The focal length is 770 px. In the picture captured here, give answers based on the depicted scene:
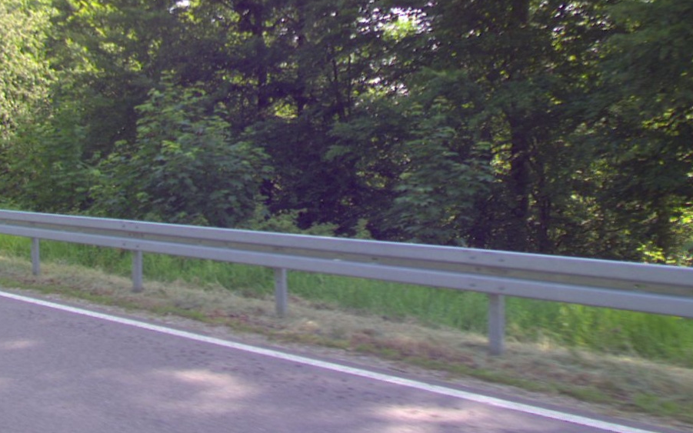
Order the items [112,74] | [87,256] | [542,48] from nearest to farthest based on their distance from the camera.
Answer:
[87,256], [542,48], [112,74]

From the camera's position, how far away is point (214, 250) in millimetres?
7308

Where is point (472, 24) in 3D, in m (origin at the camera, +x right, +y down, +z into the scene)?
(2.95, -4.47, 18.64)

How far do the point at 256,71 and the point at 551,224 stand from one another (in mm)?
11056

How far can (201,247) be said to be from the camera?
7.50 m

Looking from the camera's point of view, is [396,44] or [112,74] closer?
[396,44]

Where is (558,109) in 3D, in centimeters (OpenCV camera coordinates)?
(415, -212, 1608)

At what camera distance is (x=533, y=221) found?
2066 centimetres

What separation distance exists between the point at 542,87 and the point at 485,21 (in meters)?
4.95

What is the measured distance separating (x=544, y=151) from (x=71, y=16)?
30748 millimetres

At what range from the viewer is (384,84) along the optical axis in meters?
22.3

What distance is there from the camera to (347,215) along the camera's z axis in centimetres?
2509

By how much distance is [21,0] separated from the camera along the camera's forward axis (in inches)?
1523

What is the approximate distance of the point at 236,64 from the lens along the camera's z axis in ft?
81.6

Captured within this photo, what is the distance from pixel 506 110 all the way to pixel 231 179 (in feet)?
20.1

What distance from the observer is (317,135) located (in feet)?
77.6

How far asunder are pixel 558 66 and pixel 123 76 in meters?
13.9

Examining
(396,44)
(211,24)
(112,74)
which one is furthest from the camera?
(211,24)

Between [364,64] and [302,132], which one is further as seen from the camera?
[302,132]

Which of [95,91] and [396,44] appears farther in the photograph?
[95,91]

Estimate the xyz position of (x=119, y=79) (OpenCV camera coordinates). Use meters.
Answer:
(-8.47, -4.93, 27.49)

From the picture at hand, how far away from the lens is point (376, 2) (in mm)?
18554

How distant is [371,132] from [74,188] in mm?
7138
